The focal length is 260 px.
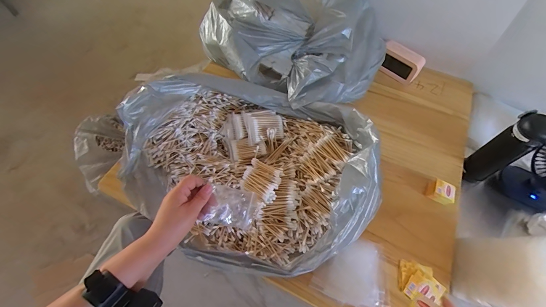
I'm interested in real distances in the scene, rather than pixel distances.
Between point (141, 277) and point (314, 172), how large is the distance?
339 mm

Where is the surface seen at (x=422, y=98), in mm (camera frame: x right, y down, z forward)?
(442, -164, 761)

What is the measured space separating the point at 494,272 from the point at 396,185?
0.237 meters

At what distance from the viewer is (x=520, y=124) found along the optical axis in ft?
1.716

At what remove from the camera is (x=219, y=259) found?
1.469ft

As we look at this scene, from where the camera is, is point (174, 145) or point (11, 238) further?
point (11, 238)

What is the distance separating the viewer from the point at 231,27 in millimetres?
622

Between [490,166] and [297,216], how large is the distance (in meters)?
0.491

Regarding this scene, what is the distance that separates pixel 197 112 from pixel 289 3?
1.241 ft

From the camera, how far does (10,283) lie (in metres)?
0.914

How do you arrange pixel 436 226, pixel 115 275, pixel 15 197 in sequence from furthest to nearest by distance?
1. pixel 15 197
2. pixel 436 226
3. pixel 115 275

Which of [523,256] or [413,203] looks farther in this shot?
[413,203]

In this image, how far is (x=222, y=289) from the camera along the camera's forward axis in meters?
0.950

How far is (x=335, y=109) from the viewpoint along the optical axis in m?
0.540

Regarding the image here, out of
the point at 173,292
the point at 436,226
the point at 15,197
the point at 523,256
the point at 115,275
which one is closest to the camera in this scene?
the point at 115,275

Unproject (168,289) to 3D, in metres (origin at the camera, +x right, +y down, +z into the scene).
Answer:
(-0.372, 0.481, 0.909)

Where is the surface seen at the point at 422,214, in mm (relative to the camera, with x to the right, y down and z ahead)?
(338, 137, 579)

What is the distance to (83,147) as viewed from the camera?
0.968 meters

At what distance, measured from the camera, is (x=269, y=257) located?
0.492 metres

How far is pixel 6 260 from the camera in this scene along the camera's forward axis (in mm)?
939

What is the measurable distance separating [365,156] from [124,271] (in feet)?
1.327

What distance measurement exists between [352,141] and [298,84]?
16.8cm

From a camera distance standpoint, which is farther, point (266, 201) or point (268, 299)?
point (268, 299)
